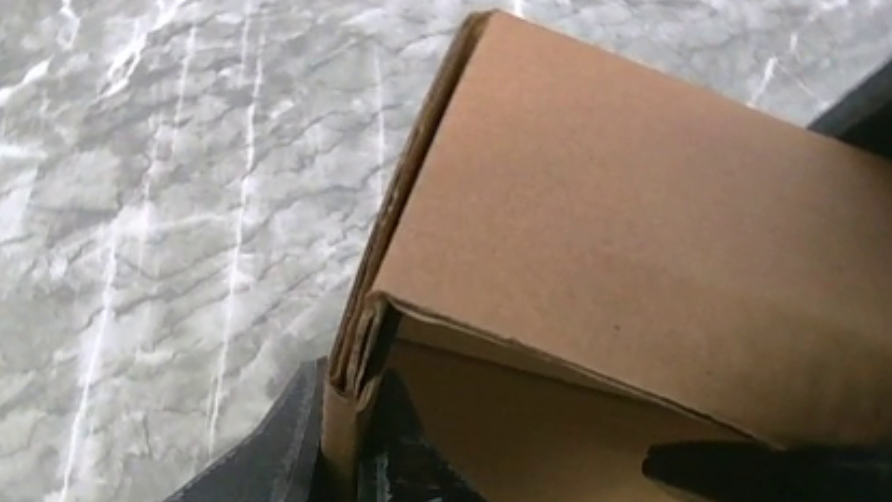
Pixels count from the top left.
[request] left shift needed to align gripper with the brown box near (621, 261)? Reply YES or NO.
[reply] NO.
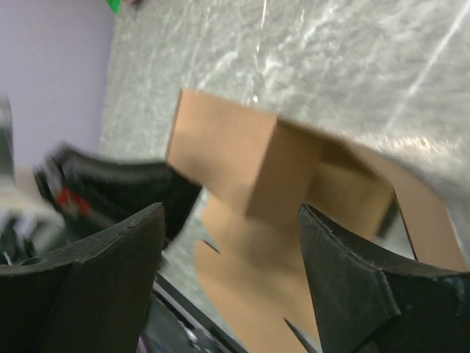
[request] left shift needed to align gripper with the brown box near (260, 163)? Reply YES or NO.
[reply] NO.
